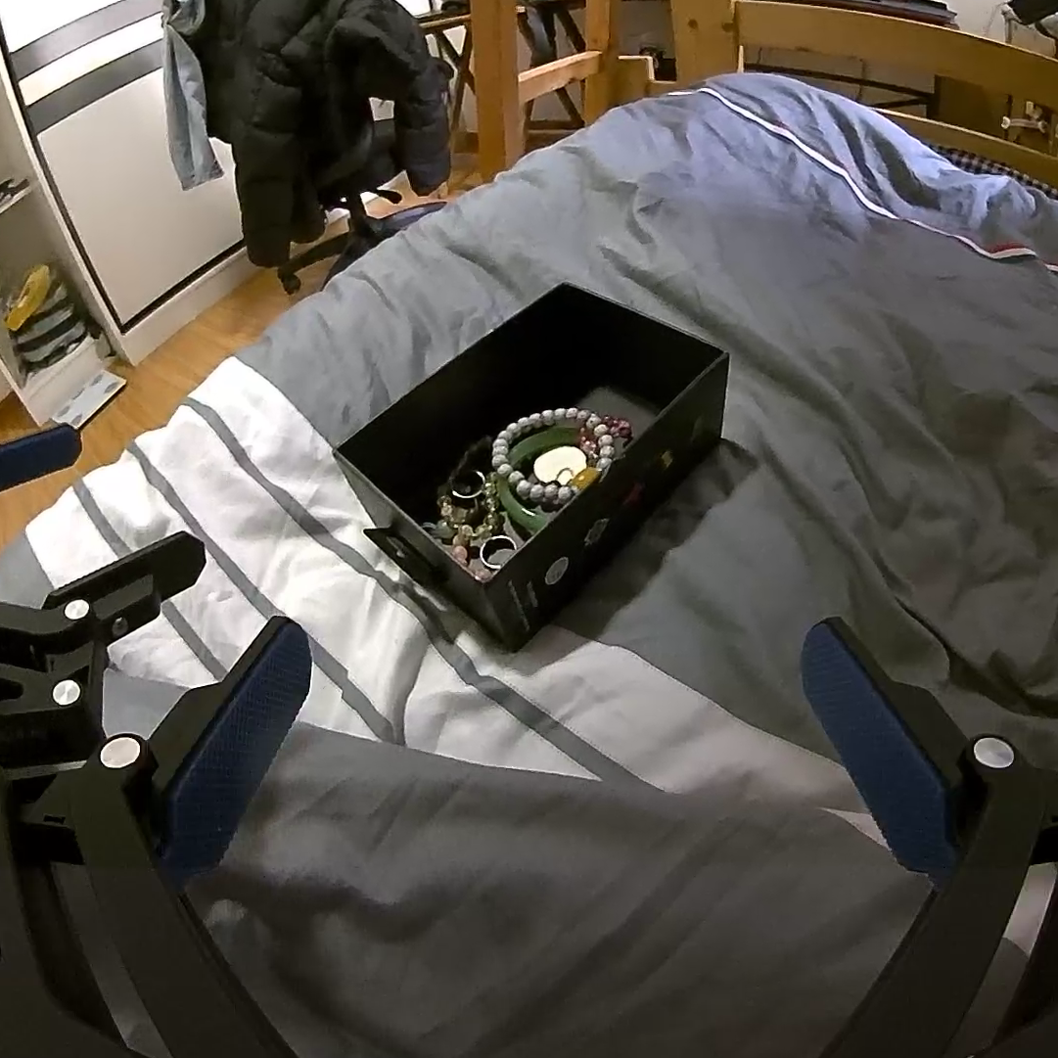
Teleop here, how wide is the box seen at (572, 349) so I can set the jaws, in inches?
5.3

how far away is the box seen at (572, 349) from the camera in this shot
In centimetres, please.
38.0

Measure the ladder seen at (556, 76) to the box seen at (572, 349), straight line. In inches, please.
21.7

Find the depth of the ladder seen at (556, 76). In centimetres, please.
70.1

